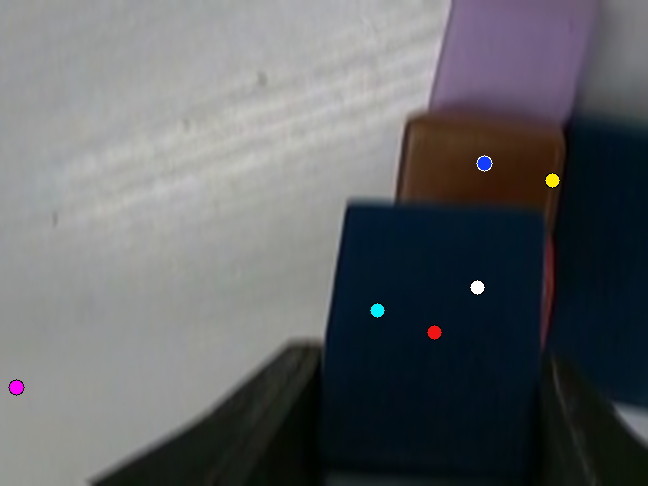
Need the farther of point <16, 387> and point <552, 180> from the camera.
It would be point <16, 387>.
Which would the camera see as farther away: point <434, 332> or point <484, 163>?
My answer is point <484, 163>.
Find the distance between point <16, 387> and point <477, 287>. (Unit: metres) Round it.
0.17 m or so.
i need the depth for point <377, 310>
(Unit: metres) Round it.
About 0.13 m from the camera.
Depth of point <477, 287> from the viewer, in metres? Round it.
Approximately 0.13 m.
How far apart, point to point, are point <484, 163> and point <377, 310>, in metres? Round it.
0.05 m or so.
